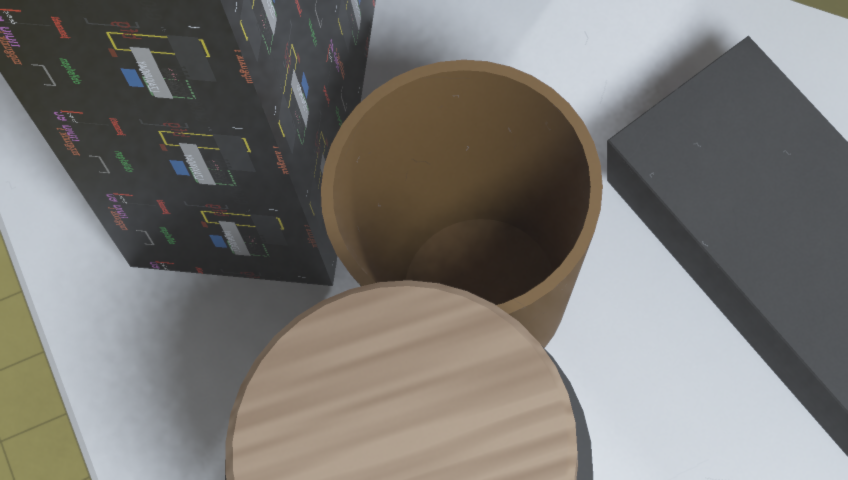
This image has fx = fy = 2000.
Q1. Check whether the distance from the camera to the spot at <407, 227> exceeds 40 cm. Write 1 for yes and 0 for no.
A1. 1

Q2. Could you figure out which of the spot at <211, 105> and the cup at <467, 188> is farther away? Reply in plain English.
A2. The more distant is the cup at <467, 188>.

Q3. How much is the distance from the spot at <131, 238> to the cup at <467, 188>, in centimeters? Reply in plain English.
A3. Estimated: 9.6 cm.

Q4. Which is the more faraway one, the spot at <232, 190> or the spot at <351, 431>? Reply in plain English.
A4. The spot at <232, 190> sits farther back.

